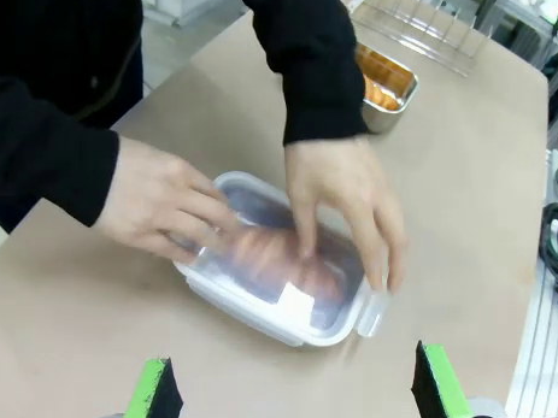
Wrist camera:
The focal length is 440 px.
Does pixel 150,157 appear closer to the camera than pixel 195,56 in this picture?
Answer: Yes
Does pixel 68,371 appear closer to the camera than pixel 359,59 in this picture?
Answer: Yes
Does the brown croissant near 259,259 appear closer to the camera than pixel 433,264 in this picture?
Answer: Yes
Does pixel 552,211 appear closer to the camera than pixel 335,360 in this picture?
Answer: No
Next, the distance between pixel 335,360 and the brown croissant near 259,259. Report lengths in centimeters. Round it.
Answer: 13
How far apart, point to point, are pixel 68,371 and pixel 150,157? Report lengths in centimeters. Round it.
Answer: 22
Estimate the distance that separates pixel 195,56 and pixel 433,264. Report lengths in centimeters. Round it.
Answer: 46
